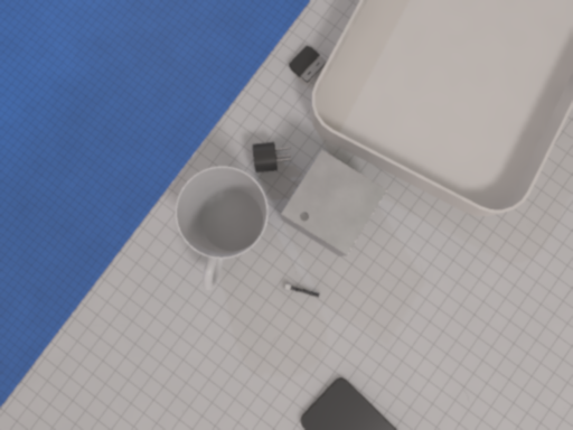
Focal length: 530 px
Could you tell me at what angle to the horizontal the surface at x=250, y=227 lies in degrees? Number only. 0
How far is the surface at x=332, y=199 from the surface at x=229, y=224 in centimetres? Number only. 14
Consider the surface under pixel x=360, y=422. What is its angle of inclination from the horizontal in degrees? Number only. 0
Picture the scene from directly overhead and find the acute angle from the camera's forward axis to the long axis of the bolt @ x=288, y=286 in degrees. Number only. 75
